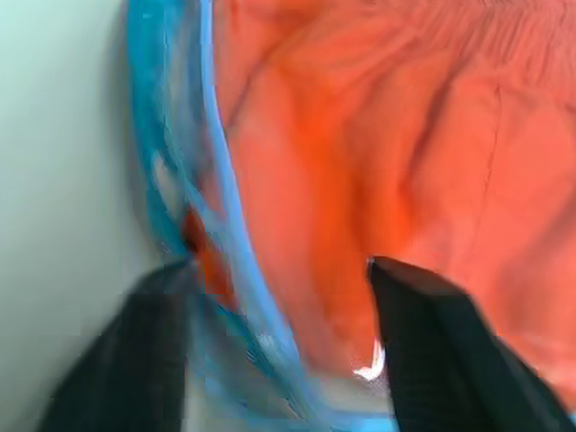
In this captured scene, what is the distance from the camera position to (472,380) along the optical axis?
6.7 centimetres

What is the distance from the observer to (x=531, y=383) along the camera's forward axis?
69 millimetres

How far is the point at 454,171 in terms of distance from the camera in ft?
0.471

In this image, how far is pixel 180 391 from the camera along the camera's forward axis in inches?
3.13

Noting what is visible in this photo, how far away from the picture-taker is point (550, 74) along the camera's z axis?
186 mm

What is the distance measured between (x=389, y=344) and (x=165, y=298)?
40mm

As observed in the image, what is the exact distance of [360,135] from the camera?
0.141 meters

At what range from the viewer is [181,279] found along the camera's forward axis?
0.282 feet

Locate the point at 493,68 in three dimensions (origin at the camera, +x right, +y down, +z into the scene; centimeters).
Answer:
(6.8, -4.9, 17.8)

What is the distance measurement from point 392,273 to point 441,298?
0.049 ft

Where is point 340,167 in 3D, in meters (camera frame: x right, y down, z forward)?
(0.013, -0.012, 0.134)

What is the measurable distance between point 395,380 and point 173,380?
37 millimetres

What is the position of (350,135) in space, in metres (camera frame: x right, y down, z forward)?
(0.016, -0.021, 0.141)

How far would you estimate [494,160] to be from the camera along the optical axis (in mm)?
153

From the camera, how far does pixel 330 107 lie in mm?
145
